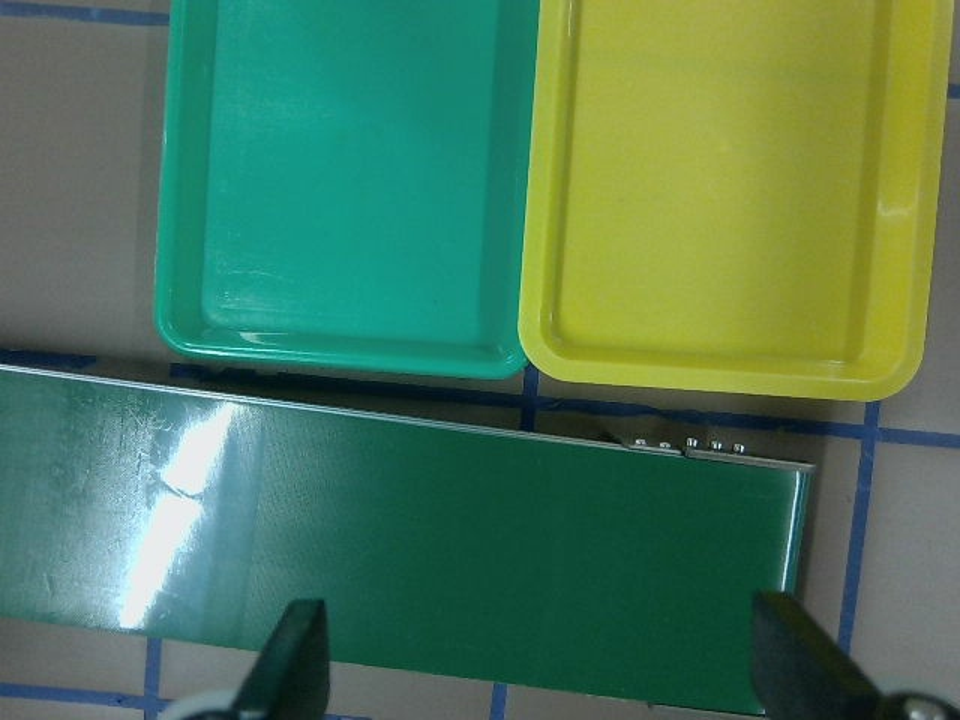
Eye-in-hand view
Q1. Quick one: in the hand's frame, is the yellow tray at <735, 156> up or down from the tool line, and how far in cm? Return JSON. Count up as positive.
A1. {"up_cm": 16.8}

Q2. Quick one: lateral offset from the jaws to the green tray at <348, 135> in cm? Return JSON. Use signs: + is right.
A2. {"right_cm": -10.5}

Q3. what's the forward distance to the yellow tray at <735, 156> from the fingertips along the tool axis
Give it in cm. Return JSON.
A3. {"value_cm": 33.1}

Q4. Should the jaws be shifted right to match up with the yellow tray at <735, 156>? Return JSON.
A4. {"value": true}

